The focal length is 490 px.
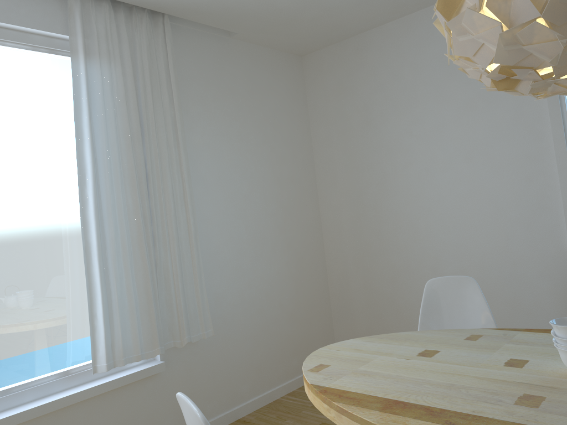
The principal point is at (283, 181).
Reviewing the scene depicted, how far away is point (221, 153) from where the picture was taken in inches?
138

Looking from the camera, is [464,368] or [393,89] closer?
[464,368]

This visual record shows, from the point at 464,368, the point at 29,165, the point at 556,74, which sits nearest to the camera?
the point at 556,74

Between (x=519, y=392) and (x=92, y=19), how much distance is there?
2746mm

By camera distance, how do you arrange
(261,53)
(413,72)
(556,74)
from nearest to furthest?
(556,74), (413,72), (261,53)

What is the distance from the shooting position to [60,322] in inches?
103

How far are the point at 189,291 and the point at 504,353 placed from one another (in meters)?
1.87

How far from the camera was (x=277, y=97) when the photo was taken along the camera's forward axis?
13.2ft

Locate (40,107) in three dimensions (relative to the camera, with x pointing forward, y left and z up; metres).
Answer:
(2.69, 1.33, 0.41)

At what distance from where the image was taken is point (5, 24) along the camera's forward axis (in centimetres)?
253

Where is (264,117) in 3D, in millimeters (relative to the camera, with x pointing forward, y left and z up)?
(3876, 151, 507)

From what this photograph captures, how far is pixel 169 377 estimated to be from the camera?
296cm

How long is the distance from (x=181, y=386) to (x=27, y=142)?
5.55 ft

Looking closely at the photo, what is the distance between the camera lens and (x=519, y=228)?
316 centimetres

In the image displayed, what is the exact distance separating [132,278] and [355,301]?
1.97 meters

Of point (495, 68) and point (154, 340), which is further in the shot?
point (154, 340)

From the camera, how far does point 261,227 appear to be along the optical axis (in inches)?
145

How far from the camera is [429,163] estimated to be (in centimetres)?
356

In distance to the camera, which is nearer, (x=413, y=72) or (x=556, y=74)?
(x=556, y=74)

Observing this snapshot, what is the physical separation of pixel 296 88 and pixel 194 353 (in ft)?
7.56

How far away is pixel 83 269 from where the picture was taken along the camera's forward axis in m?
2.75

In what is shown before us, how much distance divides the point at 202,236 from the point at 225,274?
1.06ft

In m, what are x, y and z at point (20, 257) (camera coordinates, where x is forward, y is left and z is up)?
(2.52, 1.35, -0.39)
